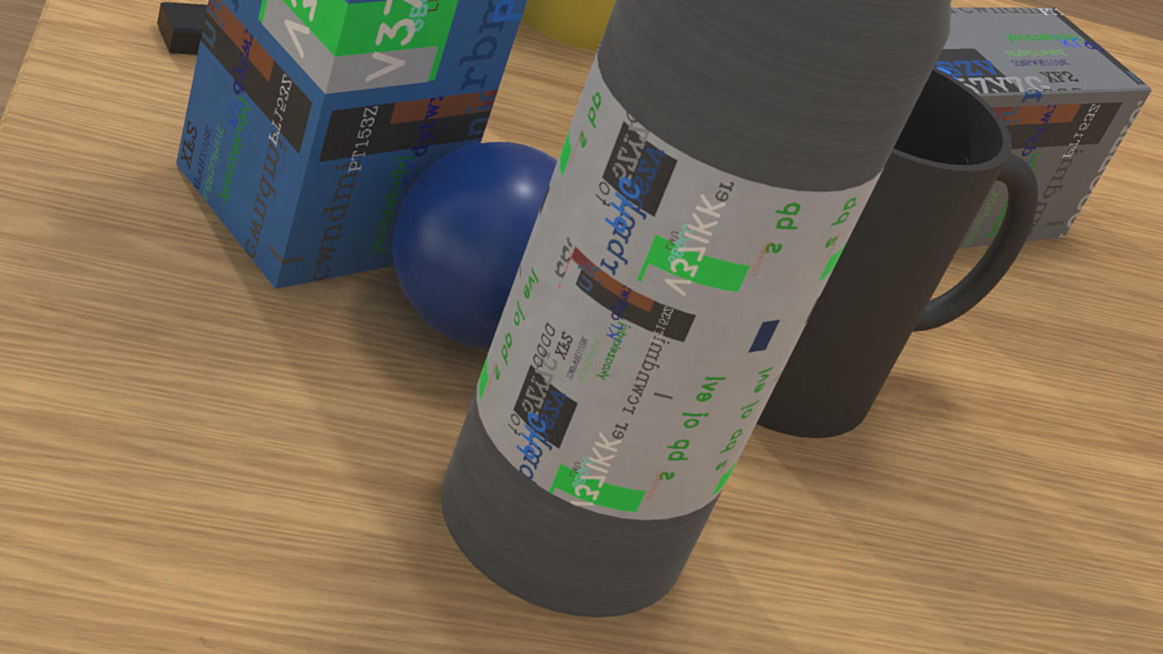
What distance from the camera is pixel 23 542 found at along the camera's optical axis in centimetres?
43.8

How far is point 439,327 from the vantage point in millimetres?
534

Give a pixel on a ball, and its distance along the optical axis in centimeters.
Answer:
(469, 236), 51.3 centimeters

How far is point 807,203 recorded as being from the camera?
397 millimetres

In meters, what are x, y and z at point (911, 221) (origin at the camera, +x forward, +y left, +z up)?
(0.520, -0.101, 0.032)

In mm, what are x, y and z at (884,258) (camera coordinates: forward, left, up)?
(528, -94, 21)

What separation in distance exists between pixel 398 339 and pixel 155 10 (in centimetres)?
19.7

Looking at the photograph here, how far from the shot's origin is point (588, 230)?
1.362 ft

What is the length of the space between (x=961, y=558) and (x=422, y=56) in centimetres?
23.4

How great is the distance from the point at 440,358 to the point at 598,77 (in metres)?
0.163

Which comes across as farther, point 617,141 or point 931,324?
point 931,324

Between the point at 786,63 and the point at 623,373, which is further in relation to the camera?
the point at 623,373

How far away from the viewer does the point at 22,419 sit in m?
0.471

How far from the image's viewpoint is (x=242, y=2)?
0.530m

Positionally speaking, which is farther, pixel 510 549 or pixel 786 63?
pixel 510 549

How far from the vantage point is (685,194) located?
0.395 metres

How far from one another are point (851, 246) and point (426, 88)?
0.140 metres

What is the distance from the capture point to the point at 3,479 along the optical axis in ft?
1.485
